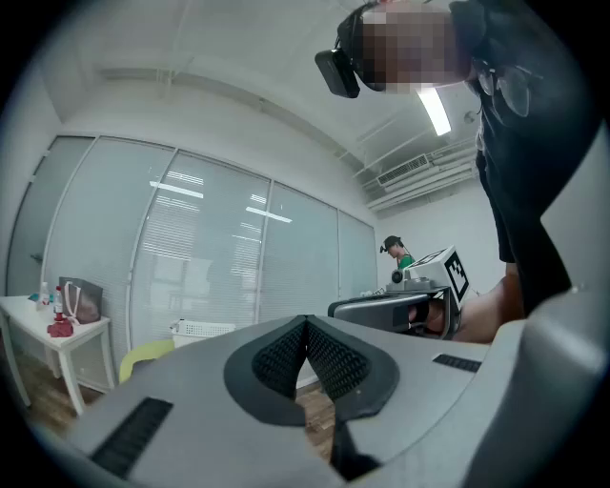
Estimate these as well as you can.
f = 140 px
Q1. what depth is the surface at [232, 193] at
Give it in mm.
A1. 1256 millimeters

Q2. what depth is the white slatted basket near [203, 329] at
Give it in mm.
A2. 745 millimeters

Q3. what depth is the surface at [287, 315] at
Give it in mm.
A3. 1346 millimeters

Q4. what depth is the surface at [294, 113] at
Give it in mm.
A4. 1556 millimeters

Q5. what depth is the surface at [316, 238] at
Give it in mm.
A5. 1749 millimeters

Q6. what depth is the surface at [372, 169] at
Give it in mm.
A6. 2312 millimeters

